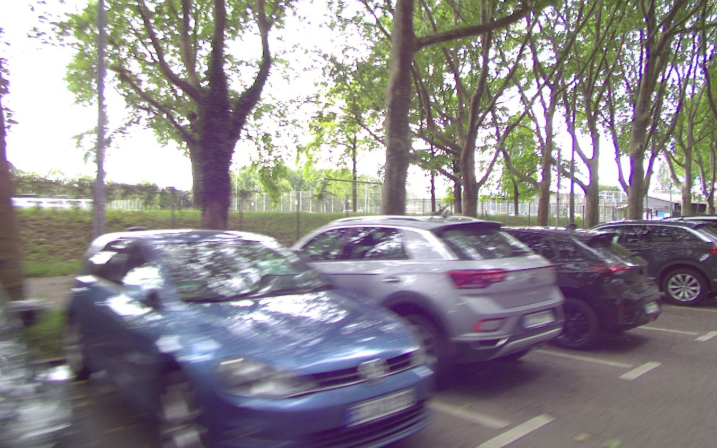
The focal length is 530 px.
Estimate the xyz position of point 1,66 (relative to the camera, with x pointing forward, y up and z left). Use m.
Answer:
(5.70, 1.78, 4.17)

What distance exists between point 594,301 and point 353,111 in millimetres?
19283

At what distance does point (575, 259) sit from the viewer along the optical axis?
6.75 metres

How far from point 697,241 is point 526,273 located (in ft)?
23.2

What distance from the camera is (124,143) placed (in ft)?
103

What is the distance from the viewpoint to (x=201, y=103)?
15698mm

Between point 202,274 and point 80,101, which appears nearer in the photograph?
point 202,274

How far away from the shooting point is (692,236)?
33.9 ft

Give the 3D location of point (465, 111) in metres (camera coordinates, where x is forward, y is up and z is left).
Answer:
(27.70, 5.58, -5.39)

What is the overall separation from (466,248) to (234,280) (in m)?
2.25

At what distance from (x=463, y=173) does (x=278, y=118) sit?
14.1 m

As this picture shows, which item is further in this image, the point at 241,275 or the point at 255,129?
the point at 255,129

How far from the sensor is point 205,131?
15.4m

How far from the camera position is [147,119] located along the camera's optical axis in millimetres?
30519

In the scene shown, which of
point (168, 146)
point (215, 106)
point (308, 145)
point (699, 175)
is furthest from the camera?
point (699, 175)

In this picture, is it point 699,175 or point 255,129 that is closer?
point 255,129

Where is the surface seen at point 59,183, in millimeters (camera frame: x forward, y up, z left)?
(13507, 1069, 8157)

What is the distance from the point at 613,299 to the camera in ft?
21.2

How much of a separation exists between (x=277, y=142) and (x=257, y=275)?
97.4 feet

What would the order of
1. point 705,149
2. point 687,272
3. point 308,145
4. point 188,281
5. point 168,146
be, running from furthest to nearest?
point 705,149
point 308,145
point 168,146
point 687,272
point 188,281

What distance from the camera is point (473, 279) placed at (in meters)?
4.68

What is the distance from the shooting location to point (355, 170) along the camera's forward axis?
128 ft

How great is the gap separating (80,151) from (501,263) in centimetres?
3172
